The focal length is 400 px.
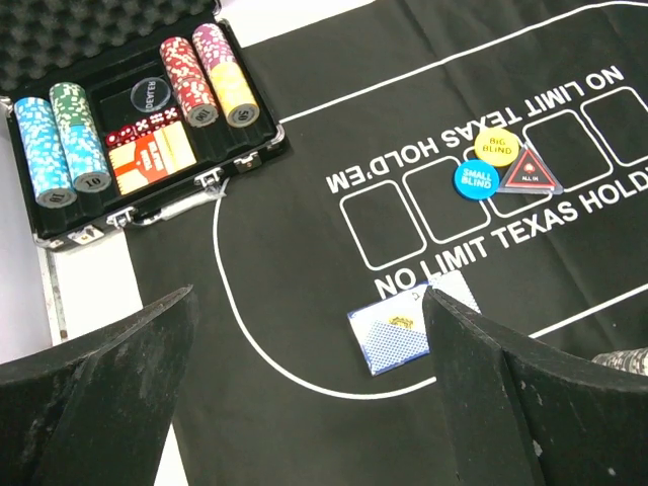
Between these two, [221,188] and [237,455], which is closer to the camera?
[237,455]

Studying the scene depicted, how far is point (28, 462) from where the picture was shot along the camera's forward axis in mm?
67

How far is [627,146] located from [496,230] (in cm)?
19.1

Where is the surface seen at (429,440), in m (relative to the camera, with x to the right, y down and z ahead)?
(0.100, 0.187, 0.381)

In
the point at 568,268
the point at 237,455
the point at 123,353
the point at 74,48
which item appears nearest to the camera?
the point at 123,353

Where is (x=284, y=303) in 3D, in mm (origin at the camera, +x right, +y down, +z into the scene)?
(-46, 60, 429)

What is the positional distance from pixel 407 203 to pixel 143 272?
0.311 meters

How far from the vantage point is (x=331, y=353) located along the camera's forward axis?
1.348 feet

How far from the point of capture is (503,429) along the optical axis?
86 mm

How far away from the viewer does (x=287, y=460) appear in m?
0.384

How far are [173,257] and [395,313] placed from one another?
0.838 ft

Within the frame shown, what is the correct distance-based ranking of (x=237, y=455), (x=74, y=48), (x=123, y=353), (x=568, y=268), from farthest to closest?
(x=74, y=48)
(x=568, y=268)
(x=237, y=455)
(x=123, y=353)

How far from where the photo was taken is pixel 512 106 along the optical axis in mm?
481

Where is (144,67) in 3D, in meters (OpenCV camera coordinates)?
(-0.232, -0.230, 0.500)

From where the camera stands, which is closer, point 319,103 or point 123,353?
point 123,353

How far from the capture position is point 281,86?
0.511 metres

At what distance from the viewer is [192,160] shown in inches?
17.76

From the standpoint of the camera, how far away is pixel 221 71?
0.464 meters

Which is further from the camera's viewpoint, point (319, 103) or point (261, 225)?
point (319, 103)

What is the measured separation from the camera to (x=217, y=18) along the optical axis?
21.66 inches

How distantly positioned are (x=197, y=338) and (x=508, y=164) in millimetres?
400

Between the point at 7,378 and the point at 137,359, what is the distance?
3.4cm

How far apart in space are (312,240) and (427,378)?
0.189 m
